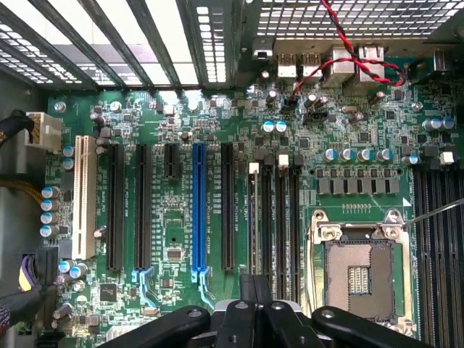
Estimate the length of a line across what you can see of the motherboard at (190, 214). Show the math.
Actual size ≈ 26.9 cm
Edges: (44, 218), (414, 208)
Apparent size = √((414 - 44)² + (218 - 208)²) = 370 px
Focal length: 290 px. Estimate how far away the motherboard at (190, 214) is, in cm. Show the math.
Distance from the camera = focal length · actual size / apparent size = 290 · 26.9 / 370 = 21.1 cm
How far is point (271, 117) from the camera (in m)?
0.21
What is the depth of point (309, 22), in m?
0.17
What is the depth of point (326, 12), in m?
0.16
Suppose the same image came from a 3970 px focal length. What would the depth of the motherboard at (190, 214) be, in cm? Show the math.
Distance from the camera = focal length · actual size / apparent size = 3970 · 26.9 / 370 = 288.6 cm
